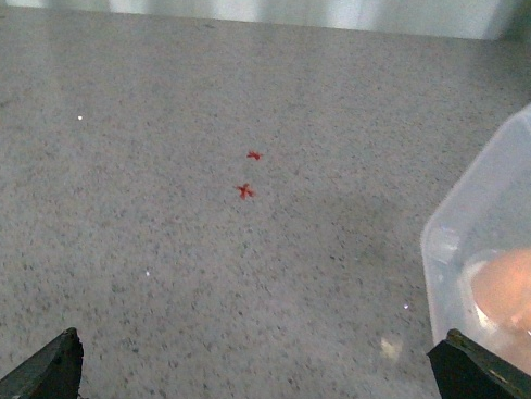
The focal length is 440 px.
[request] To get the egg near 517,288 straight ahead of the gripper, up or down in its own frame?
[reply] down
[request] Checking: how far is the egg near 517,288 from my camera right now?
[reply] 20.2 centimeters
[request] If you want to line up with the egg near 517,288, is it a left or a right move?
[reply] right
